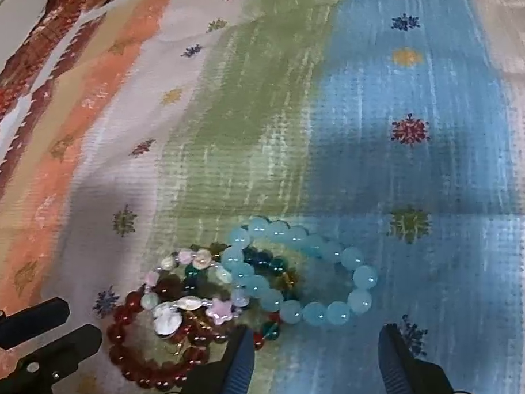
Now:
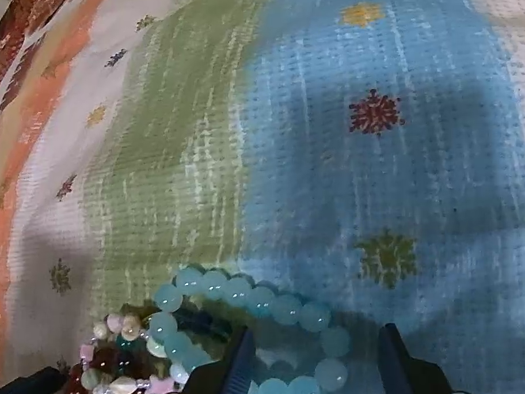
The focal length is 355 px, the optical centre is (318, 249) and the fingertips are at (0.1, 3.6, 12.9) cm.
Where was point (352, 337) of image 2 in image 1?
[378, 274]
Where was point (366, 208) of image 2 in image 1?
[397, 192]
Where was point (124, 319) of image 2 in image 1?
[196, 252]
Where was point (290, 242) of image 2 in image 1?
[340, 208]
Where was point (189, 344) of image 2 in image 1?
[252, 274]
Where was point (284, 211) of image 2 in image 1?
[338, 187]
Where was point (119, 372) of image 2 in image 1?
[183, 294]
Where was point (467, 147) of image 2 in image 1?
[471, 161]
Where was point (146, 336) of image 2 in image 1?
[216, 265]
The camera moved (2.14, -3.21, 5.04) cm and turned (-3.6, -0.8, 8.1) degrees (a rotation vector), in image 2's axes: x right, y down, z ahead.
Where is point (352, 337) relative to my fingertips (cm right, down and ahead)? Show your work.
Same point in image 1: (378, 274)
Lens distortion: small
Without the rotation = (378, 274) rotated by (3.6, 0.8, -8.1) degrees = (384, 243)
Shift in y = 243 - 337 = -94 px
Pixels from centre = 243 - 249 = -6 px
Depth = (focal length × move down - pixels from centre × move ahead) / shift = (355 × (-3.21) - (-6) × 5.04) / (-94) = (-1139.55 - (-30.24)) / (-94) = -1109.31 / (-94) = 11.8 cm
Right of the camera = (x - centre x) × depth / focal length = (352 - 318) × 11.8 / 355 = 1.1 cm
Down from the camera = (y - centre y) × depth / focal length = (337 - 249) × 11.8 / 355 = 2.9 cm
From the fingertips = (right, down, depth) - fingertips = (1.1, 2.9, 11.8) - (0.1, 3.6, 12.9) = (1.0, -0.7, -1.1) cm
Between the fingers? yes
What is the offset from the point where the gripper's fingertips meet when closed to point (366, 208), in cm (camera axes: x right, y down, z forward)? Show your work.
Same point in image 1: (397, 192)
Lens distortion: small
Without the rotation = (397, 192) rotated by (3.6, 0.8, -8.1) degrees = (393, 158)
Shift in y = 158 - 208 = -50 px
Pixels from centre = 158 - 249 = -91 px
Depth = (focal length × move down - pixels from centre × move ahead) / shift = (355 × (-3.21) - (-91) × 5.04) / (-50) = (-1139.55 - (-458.64)) / (-50) = -680.91 / (-50) = 13.6 cm
Right of the camera = (x - centre x) × depth / focal length = (366 - 318) × 13.6 / 355 = 1.8 cm
Down from the camera = (y - centre y) × depth / focal length = (208 - 249) × 13.6 / 355 = -1.6 cm
From the fingertips = (right, down, depth) - fingertips = (1.8, -1.6, 13.6) - (0.1, 3.6, 12.9) = (1.7, -5.2, 0.7) cm
Between the fingers? no
